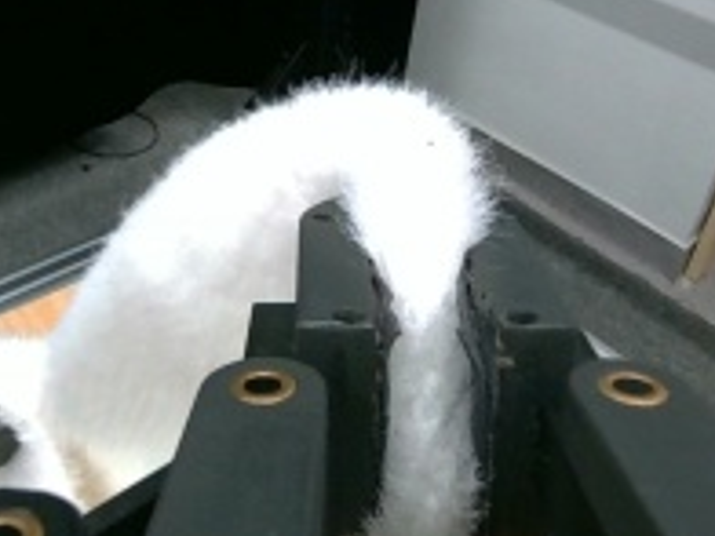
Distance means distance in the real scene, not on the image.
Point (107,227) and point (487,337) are 155 centimetres apart.
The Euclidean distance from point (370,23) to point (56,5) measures 58 centimetres.
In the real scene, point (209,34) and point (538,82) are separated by 69 centimetres, point to point.
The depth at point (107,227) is 154 centimetres.
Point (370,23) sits 148 centimetres from the camera.
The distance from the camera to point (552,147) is 159 centimetres.
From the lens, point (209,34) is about 165 centimetres away.
